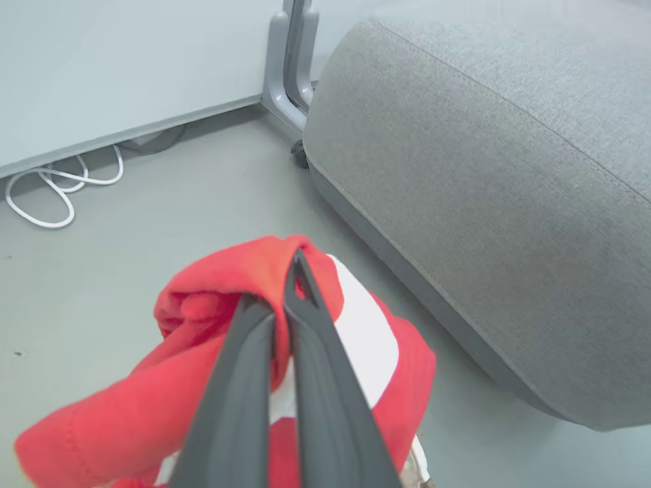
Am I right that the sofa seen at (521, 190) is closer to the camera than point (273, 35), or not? Yes.
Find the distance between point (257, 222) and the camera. 60.6 centimeters.
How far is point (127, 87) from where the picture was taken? 50.2 centimeters.
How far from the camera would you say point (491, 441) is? 47.0 centimeters.
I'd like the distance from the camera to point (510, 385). 44.7 centimeters.
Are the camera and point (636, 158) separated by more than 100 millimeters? Yes.
